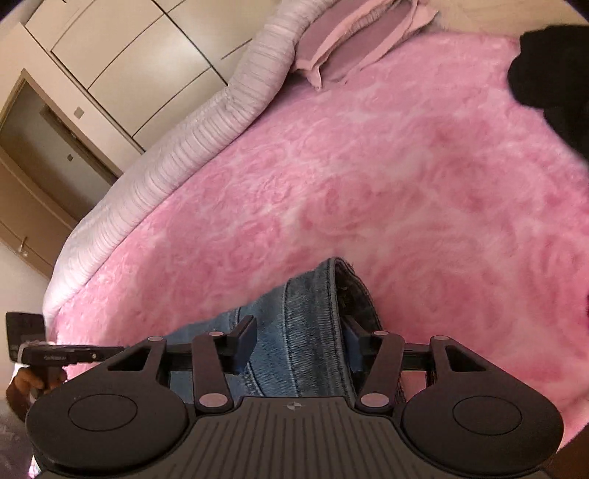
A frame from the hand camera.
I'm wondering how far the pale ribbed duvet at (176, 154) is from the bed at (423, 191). approx 69.1cm
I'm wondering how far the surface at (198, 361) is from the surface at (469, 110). approx 40.3cm
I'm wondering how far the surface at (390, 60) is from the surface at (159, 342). approx 70.5cm
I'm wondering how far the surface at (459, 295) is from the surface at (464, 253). approx 3.8cm
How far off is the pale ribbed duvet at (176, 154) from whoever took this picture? Maybe 70.7cm.
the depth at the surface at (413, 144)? The camera is 30.8cm from the surface at (413, 144).
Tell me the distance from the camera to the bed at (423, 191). I'd estimate 25.5cm.
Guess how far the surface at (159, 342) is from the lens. It's about 8.3cm away.
